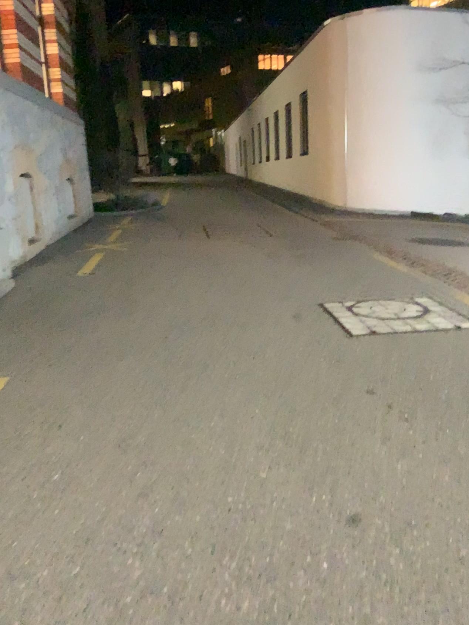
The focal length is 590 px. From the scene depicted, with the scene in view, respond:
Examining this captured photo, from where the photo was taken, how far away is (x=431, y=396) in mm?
3536

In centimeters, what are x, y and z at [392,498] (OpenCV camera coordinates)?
(67, 79, 252)

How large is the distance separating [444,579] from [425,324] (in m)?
2.89

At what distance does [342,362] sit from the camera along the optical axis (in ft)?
13.6

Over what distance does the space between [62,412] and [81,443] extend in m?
0.45

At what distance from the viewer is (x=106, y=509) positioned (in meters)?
2.48

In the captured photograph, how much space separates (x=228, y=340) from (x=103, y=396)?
1.28m

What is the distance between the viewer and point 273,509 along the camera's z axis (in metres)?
2.45

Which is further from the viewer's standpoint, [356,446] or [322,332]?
[322,332]

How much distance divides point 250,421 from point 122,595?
4.62ft

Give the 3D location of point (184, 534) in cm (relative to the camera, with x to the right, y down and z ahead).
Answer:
(-19, 86, 230)

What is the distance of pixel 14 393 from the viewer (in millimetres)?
3750

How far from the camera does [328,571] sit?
2.12 meters

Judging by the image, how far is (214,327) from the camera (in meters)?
4.99

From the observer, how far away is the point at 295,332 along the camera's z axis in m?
4.81

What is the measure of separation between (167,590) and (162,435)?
117 cm

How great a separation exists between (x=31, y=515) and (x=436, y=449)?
1.89 m

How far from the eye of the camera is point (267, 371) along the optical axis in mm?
4034

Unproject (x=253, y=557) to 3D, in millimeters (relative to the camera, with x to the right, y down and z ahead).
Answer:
(70, 892, 2178)
